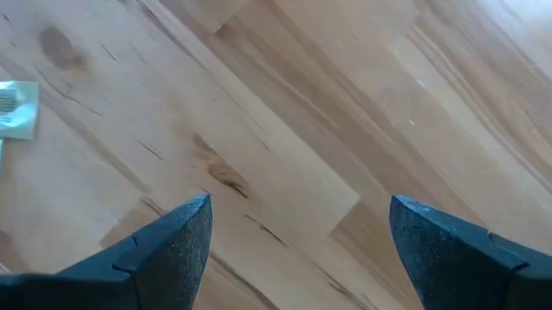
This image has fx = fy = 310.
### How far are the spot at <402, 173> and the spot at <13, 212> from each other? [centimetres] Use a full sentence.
A string stretched from the spot at <402, 173> to the spot at <13, 212> would measure 24.3 centimeters.

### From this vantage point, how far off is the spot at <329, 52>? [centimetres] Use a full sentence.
The depth at the spot at <329, 52> is 21.0 centimeters.

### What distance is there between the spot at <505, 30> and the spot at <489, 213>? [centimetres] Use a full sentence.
The vector from the spot at <505, 30> to the spot at <489, 213> has a length of 13.4 centimeters.

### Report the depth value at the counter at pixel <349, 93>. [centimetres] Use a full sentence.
By my estimate, the counter at pixel <349, 93> is 21.0 centimeters from the camera.

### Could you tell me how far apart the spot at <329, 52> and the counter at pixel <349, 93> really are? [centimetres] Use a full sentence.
The direct distance between the spot at <329, 52> and the counter at pixel <349, 93> works out to 3.1 centimeters.

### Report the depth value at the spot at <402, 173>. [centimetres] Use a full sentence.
The spot at <402, 173> sits 21.1 centimeters from the camera.

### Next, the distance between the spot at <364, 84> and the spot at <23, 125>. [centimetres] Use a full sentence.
The straight-line distance between the spot at <364, 84> and the spot at <23, 125> is 21.4 centimeters.

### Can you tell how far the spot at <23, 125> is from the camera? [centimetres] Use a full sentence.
From the lens, the spot at <23, 125> is about 18.4 centimeters away.

